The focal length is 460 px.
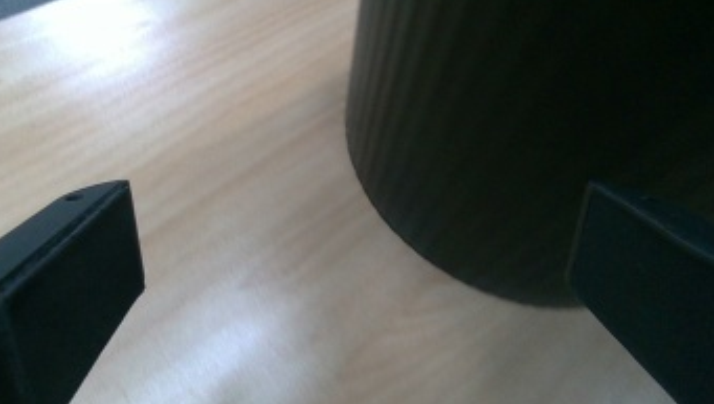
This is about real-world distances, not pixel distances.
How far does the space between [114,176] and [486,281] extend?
17.9 cm

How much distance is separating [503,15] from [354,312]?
130mm

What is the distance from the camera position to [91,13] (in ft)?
0.846

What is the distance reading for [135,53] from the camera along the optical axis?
248 mm

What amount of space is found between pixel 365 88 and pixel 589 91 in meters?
0.091

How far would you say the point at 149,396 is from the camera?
0.548 feet

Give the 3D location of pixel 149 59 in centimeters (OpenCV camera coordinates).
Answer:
(-11.6, -8.0, 24.8)

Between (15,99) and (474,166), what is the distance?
0.745 ft

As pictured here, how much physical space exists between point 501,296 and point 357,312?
67 mm

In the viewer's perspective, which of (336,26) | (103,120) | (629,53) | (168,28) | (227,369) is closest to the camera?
(629,53)

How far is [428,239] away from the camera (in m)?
0.203

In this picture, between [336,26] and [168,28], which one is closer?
[168,28]

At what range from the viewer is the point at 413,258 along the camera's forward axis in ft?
0.704

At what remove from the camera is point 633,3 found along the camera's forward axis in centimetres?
10.1

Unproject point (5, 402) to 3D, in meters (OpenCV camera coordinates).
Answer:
(-0.048, 0.027, 0.058)

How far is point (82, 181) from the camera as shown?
20.6cm

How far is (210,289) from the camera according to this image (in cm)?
19.1

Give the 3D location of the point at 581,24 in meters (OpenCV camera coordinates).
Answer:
(0.052, -0.041, 0.109)

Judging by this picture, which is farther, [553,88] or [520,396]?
[520,396]

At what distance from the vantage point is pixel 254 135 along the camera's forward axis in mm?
235

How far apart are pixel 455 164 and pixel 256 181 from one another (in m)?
0.103

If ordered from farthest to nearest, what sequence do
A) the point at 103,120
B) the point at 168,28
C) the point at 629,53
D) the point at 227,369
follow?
the point at 168,28 > the point at 103,120 > the point at 227,369 > the point at 629,53

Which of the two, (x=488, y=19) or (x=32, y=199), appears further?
(x=32, y=199)
